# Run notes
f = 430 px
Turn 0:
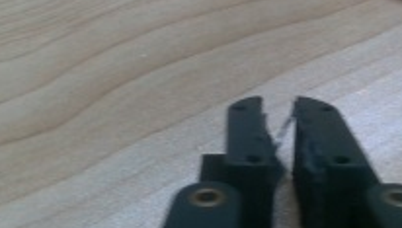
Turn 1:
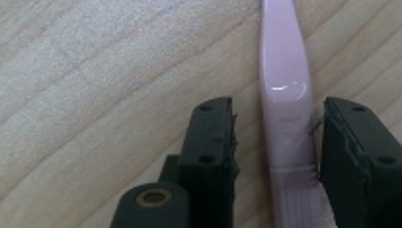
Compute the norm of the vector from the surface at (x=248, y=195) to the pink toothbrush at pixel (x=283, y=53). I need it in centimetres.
About 4.0 cm apart.
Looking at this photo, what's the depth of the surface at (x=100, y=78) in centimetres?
The surface at (x=100, y=78) sits about 11.2 cm away.
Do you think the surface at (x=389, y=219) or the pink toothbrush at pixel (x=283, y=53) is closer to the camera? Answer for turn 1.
The surface at (x=389, y=219) is nearer the lens.
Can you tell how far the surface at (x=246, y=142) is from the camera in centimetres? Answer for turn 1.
11.3 cm from the camera.
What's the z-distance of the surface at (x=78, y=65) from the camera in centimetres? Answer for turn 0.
I'd estimate 13.2 cm.
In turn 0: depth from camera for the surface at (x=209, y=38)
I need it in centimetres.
13.5 cm.
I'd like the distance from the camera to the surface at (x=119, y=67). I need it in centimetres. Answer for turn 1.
The surface at (x=119, y=67) sits about 11.1 cm away.
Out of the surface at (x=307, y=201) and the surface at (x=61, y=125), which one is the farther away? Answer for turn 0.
The surface at (x=61, y=125) is farther.
